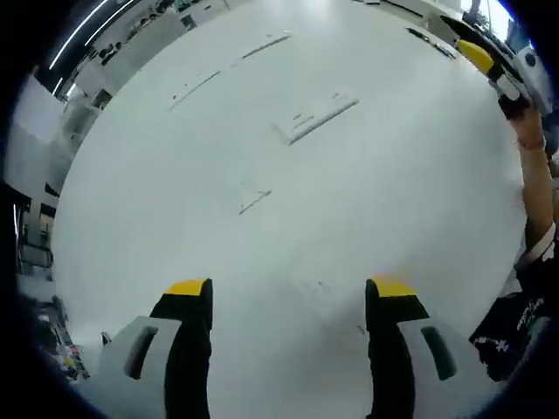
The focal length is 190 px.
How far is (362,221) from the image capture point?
0.536ft

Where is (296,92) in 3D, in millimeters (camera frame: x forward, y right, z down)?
(218, 12, -150)

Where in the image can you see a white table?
(411, 201)

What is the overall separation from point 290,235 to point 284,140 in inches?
4.12

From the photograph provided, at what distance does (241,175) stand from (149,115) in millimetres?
302

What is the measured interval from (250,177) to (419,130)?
0.708 ft

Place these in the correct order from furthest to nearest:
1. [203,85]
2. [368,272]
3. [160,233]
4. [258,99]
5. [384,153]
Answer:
[203,85]
[258,99]
[160,233]
[384,153]
[368,272]

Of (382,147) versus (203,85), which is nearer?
(382,147)

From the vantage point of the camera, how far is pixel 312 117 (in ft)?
0.66

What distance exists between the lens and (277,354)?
5.55 inches

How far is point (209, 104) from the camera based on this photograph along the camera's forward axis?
0.24 m

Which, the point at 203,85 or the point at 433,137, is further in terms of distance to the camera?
the point at 203,85

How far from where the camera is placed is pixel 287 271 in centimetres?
16.3

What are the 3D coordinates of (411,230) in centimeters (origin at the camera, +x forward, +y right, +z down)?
(15.2, 12.2, 2.7)

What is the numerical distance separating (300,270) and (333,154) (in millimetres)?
121

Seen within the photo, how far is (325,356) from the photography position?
133 millimetres

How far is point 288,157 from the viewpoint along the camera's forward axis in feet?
0.63

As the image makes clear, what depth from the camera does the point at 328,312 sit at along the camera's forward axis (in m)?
0.15
